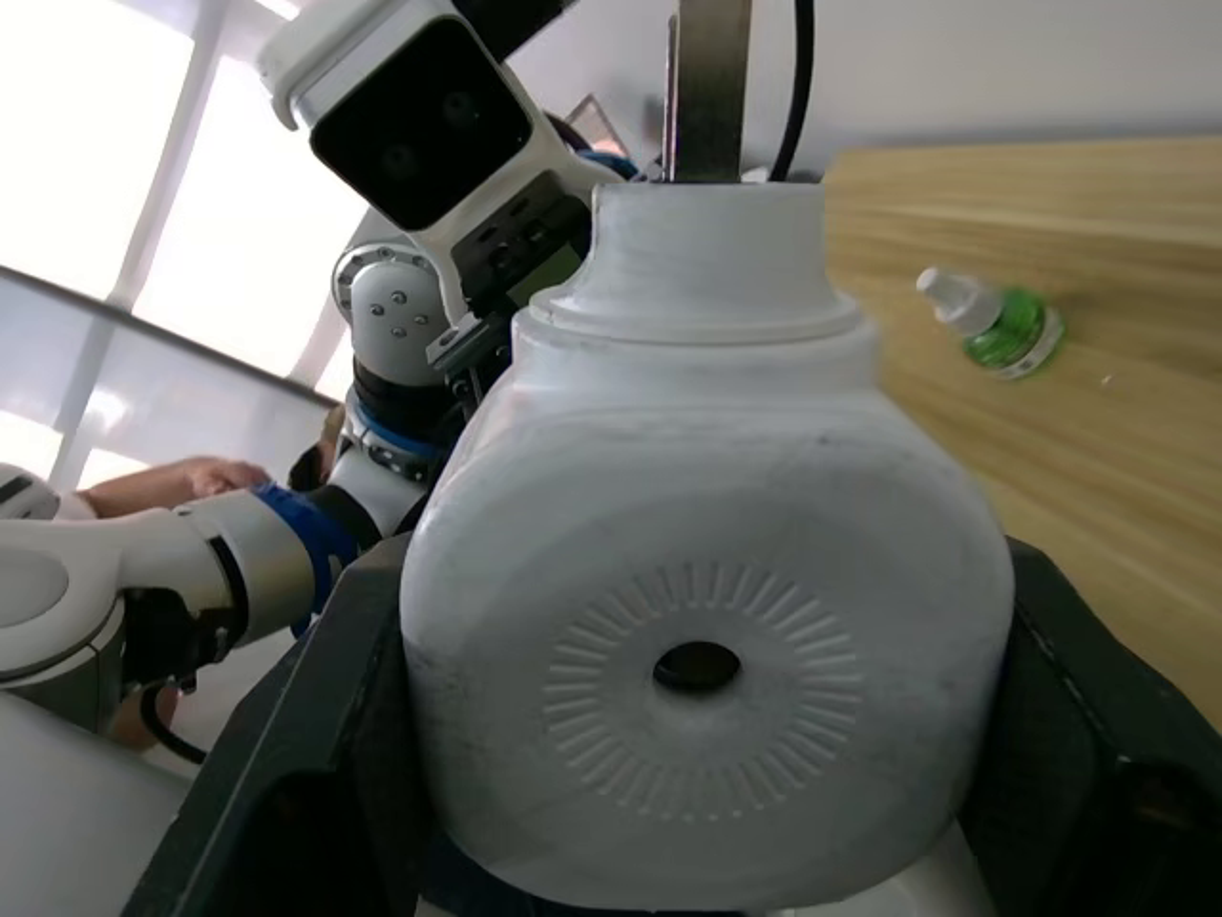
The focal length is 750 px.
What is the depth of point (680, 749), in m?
0.07
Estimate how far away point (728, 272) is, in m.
0.07
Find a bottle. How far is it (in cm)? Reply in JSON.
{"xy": [1012, 329], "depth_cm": 38.5}
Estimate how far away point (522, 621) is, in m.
0.07
